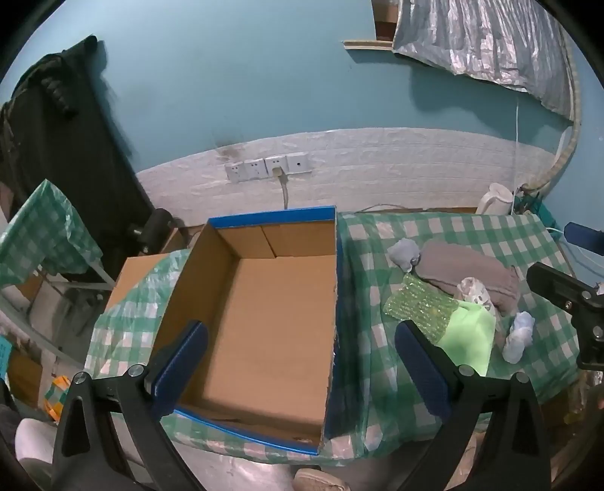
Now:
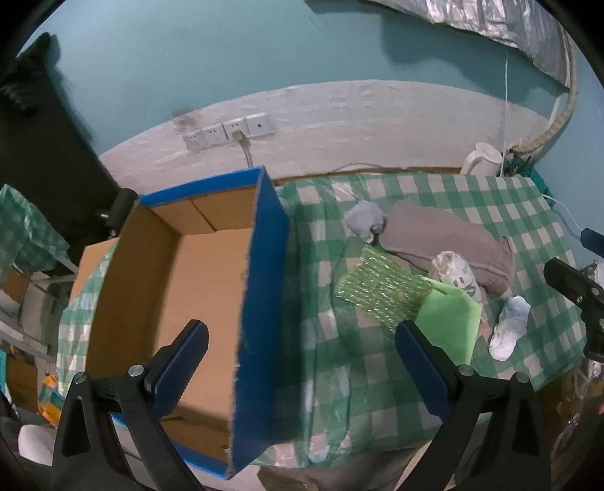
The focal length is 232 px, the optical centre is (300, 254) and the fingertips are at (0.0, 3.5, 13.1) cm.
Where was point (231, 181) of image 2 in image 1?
[305, 215]
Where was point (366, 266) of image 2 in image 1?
[407, 290]
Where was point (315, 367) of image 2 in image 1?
[370, 369]
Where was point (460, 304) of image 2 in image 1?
[480, 318]
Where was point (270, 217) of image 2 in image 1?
[339, 247]
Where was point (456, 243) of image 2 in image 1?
[476, 271]
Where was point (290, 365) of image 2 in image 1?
[349, 368]
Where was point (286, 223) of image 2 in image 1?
[342, 254]
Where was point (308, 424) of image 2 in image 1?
[365, 416]
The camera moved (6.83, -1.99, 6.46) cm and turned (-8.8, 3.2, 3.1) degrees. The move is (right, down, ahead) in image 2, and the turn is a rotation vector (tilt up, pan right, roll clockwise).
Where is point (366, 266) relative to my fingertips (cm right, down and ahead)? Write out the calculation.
Match in image 1: (407, 290)
Lens distortion: too large to triangulate
Depth by eye ~ 29.1 cm
Right of the camera ~ 8.5 cm
Down from the camera ~ 1.5 cm
From the fingertips = (right, down, depth) - fingertips = (8.5, 1.5, 29.1) - (0.0, 3.5, 13.1) = (8.5, -2.0, 16.0) cm
Would the fingertips close on that exact spot? no
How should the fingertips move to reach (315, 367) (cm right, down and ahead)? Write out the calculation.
Match in image 1: (370, 369)
Lens distortion: too large to triangulate
Depth by eye ~ 23.3 cm
Right of the camera ~ 1.6 cm
Down from the camera ~ 12.4 cm
From the fingertips = (right, down, depth) - fingertips = (1.6, 12.4, 23.3) - (0.0, 3.5, 13.1) = (1.6, 8.9, 10.2) cm
Would the fingertips close on that exact spot? no
